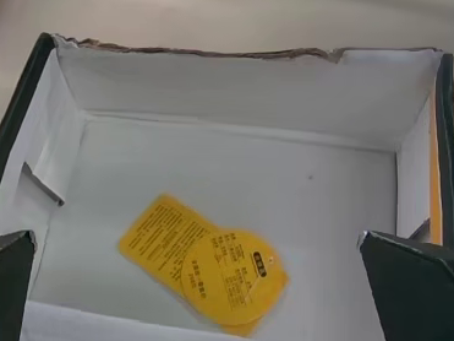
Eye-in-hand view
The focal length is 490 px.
(1) Not the length, the width: how wide is the yellow tag seen at [234, 277]?
Solution: My estimate is 4.3 cm.
